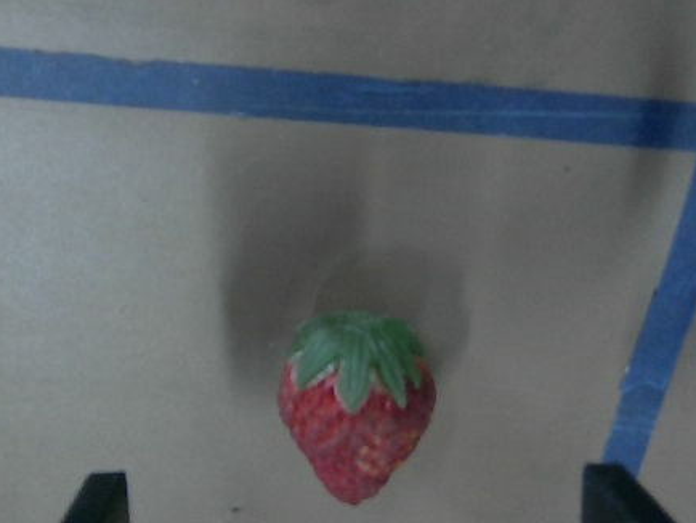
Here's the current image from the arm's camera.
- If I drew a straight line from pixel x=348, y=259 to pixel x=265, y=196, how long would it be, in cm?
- Close to 2.3 cm.
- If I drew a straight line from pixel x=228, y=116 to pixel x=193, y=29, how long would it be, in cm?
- Close to 1.8 cm.
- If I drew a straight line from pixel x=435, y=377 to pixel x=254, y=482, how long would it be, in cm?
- Close to 5.4 cm.
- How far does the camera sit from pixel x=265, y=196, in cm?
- Its depth is about 15.5 cm.
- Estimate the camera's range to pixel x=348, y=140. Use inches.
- It's about 5.9 in away.
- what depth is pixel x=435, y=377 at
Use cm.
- The depth is 17.7 cm.
